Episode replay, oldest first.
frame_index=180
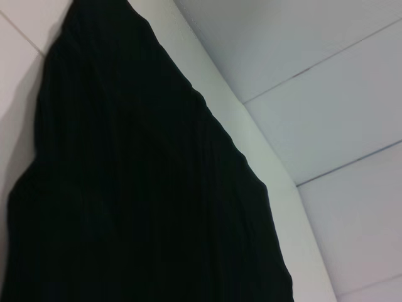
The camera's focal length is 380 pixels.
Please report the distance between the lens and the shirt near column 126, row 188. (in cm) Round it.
30 centimetres
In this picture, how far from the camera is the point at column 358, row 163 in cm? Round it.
113 centimetres
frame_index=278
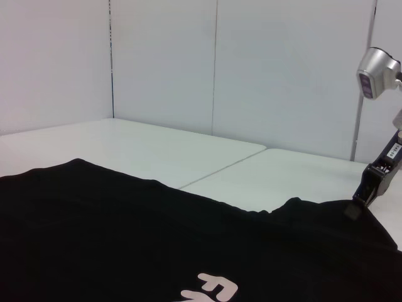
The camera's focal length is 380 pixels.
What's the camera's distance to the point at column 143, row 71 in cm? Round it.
112 centimetres
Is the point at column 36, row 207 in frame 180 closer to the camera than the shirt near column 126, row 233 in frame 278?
yes
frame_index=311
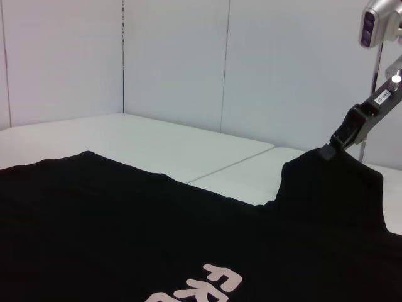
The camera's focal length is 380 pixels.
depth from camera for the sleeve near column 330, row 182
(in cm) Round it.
53 centimetres
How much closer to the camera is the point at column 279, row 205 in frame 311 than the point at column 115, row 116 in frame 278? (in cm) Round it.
66 centimetres
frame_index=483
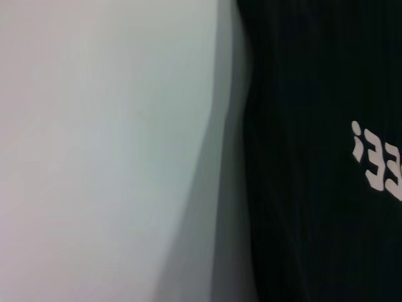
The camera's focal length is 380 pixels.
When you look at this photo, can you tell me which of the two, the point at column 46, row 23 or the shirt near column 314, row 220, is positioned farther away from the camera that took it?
the shirt near column 314, row 220
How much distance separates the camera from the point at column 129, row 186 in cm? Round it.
17 centimetres
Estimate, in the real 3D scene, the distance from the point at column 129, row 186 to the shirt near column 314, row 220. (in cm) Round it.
13 centimetres
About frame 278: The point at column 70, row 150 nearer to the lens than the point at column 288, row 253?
no
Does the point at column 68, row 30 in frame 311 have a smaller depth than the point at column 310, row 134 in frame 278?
no
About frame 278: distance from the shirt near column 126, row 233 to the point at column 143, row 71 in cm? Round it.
73 centimetres
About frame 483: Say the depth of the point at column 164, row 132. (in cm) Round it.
19 centimetres
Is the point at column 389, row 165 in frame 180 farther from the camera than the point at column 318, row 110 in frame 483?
yes
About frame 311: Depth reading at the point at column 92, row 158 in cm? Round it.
74 centimetres
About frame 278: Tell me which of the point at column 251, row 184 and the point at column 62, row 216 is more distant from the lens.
the point at column 251, row 184
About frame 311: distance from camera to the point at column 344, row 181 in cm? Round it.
53 centimetres
